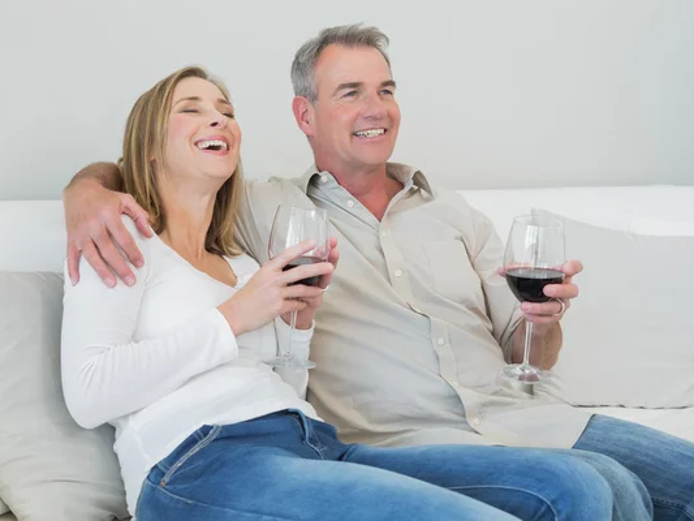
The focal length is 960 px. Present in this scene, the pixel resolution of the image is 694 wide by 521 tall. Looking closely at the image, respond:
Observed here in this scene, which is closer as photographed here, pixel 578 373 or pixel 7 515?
pixel 7 515

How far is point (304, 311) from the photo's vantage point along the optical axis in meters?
1.92

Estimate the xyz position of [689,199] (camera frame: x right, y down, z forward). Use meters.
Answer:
(1.06, -0.19, 2.96)

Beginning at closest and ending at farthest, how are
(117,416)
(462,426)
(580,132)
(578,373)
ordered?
(117,416) → (462,426) → (578,373) → (580,132)

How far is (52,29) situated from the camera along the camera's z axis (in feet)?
8.37

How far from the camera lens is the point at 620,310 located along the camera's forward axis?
2.55m

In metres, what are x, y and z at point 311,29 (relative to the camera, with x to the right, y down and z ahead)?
(-0.10, -0.69, 2.86)

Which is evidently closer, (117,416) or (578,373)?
(117,416)

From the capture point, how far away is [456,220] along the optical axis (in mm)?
2357

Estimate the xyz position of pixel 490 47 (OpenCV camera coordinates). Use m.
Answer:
(0.47, -0.69, 3.13)

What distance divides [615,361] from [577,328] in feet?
0.42

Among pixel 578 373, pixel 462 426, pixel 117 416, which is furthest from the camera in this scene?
pixel 578 373

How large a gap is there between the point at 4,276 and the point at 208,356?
20.2 inches

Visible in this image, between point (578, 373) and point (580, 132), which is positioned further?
point (580, 132)

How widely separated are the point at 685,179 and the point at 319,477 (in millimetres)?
2441

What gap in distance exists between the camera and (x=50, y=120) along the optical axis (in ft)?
8.51

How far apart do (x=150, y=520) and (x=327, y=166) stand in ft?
3.47

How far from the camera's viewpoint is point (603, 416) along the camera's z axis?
2.02 m

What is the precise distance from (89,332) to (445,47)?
1777 millimetres

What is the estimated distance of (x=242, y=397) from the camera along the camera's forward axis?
1.76 m

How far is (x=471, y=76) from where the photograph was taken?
3.12m

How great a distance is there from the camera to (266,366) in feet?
6.25

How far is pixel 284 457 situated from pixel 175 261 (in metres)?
0.50
